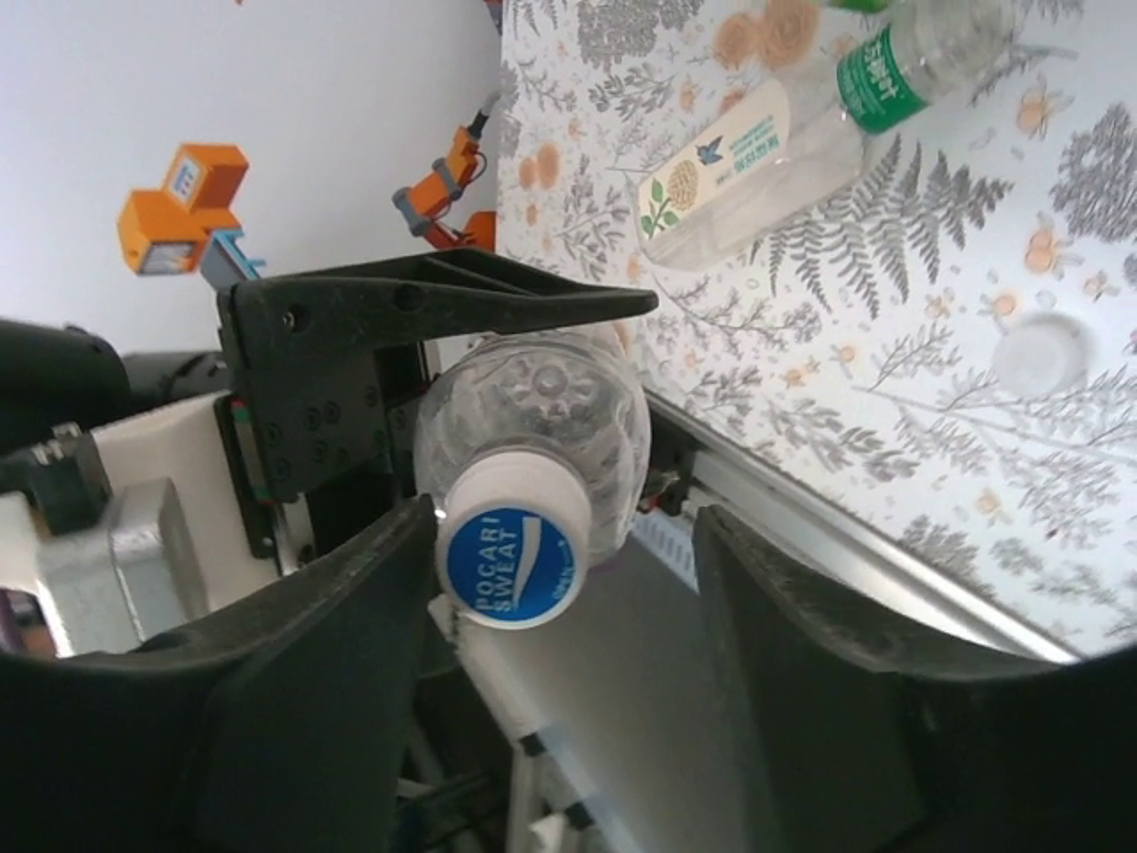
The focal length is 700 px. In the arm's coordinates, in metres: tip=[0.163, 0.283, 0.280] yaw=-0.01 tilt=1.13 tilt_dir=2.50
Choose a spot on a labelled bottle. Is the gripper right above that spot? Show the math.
Labelled bottle: pixel (791, 143)
Going straight down, the gripper lands at: (603, 504)
Offset right in the picture ≈ -0.139 m, after correcting for the viewing angle (in raw pixels, the point is right of the landing spot)
Offset up in the picture ≈ 0.093 m
Picture right, in the arm's axes = (cos(yaw), sin(yaw)) = (cos(-0.01), sin(-0.01)) = (1.000, -0.010)
Picture up, in the arm's axes = (-sin(yaw), cos(yaw)) = (0.010, 1.000)
Move = offset right × picture right + offset up × picture up = -0.139 × (1.000, -0.010) + 0.093 × (0.010, 1.000) = (-0.138, 0.094) m
Target = tip + move = (0.163, 0.283) + (-0.138, 0.094) = (0.025, 0.377) m
Distance to move = √((-0.138)² + 0.094²) = 0.167 m
Lined up (within 0.02 m)? 0.167 ≥ 0.02, so no
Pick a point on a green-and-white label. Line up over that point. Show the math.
Green-and-white label: pixel (878, 96)
Going straight down, the gripper lands at: (603, 504)
Offset right in the picture ≈ -0.106 m, after correcting for the viewing angle (in raw pixels, the point is right of the landing spot)
Offset up in the picture ≈ 0.110 m
Picture right, in the arm's axes = (cos(yaw), sin(yaw)) = (cos(-0.01), sin(-0.01)) = (1.000, -0.010)
Picture up, in the arm's axes = (-sin(yaw), cos(yaw)) = (0.010, 1.000)
Move = offset right × picture right + offset up × picture up = -0.106 × (1.000, -0.010) + 0.110 × (0.010, 1.000) = (-0.105, 0.111) m
Target = tip + move = (0.163, 0.283) + (-0.105, 0.111) = (0.058, 0.394) m
Distance to move = √((-0.105)² + 0.111²) = 0.153 m
Lined up before moving (within 0.02 m)? 0.153 ≥ 0.02, so no
